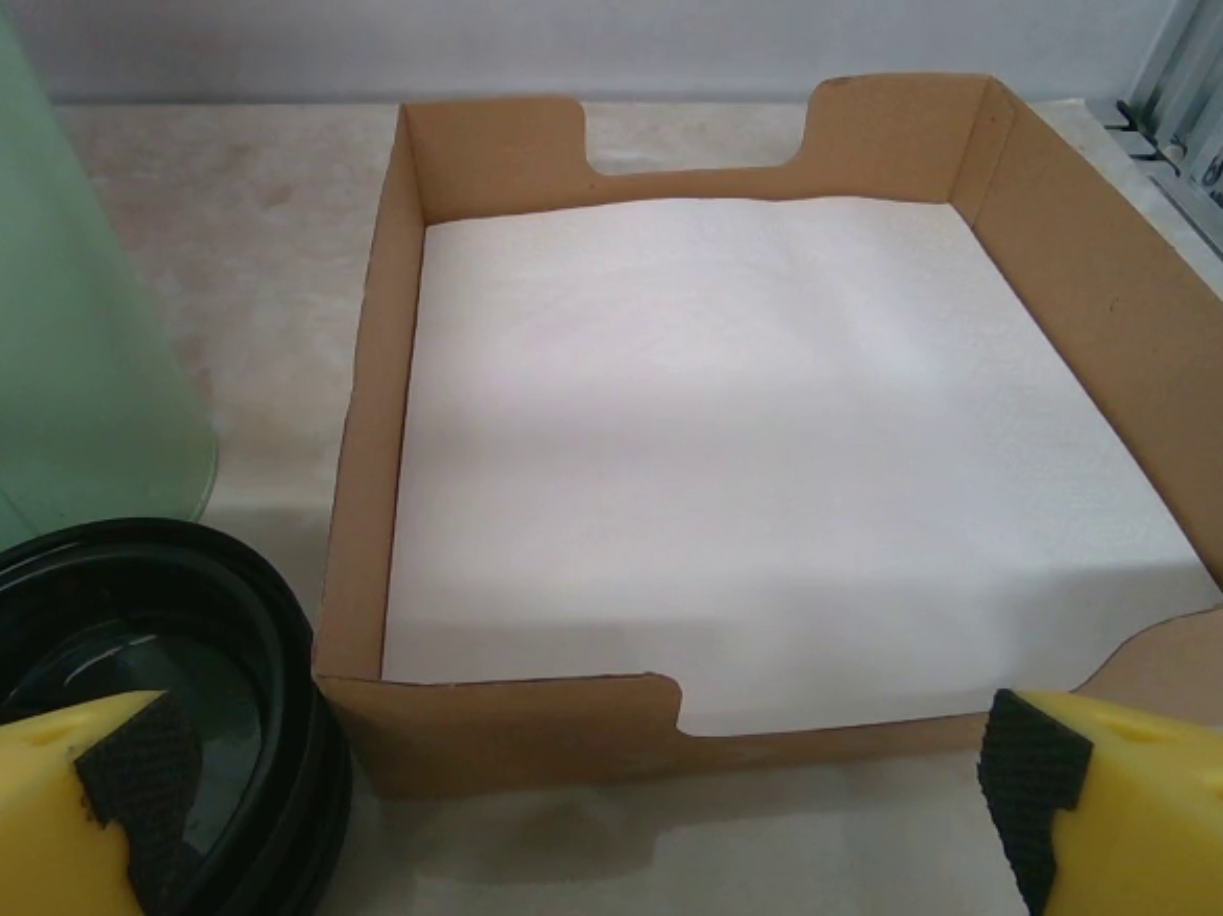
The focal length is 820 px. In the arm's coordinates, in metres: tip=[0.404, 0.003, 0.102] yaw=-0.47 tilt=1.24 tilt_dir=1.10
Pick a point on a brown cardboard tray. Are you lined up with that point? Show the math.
Brown cardboard tray: pixel (504, 729)
Going straight down, the gripper lands: below the image
Gap right in the image ≈ -0.016 m
Gap up in the image ≈ 0.025 m
Image right, in the arm's axes = (cos(yaw), sin(yaw)) = (cos(-0.47), sin(-0.47)) = (0.892, -0.453)
Image up, in the arm's axes = (-sin(yaw), cos(yaw)) = (0.453, 0.892)
Move = gap right × image right + gap up × image up = -0.016 × (0.892, -0.453) + 0.025 × (0.453, 0.892) = (-0.003, 0.030) m
Target = tip + move = (0.404, 0.003) + (-0.003, 0.030) = (0.401, 0.033) m
Distance to move = √((-0.003)² + 0.030²) = 0.030 m
Lined up (within 0.02 m)? 0.030 ≥ 0.02, so no
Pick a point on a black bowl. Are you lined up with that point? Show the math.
Black bowl: pixel (111, 608)
Going straight down, the gripper lands: below the image
Gap right in the image ≈ -0.097 m
Gap up in the image ≈ 0.049 m
Image right, in the arm's axes = (cos(yaw), sin(yaw)) = (cos(-0.47), sin(-0.47)) = (0.892, -0.453)
Image up, in the arm's axes = (-sin(yaw), cos(yaw)) = (0.453, 0.892)
Move = gap right × image right + gap up × image up = -0.097 × (0.892, -0.453) + 0.049 × (0.453, 0.892) = (-0.064, 0.088) m
Target = tip + move = (0.404, 0.003) + (-0.064, 0.088) = (0.340, 0.091) m
Distance to move = √((-0.064)² + 0.088²) = 0.109 m
Lined up (within 0.02 m)? 0.109 ≥ 0.02, so no
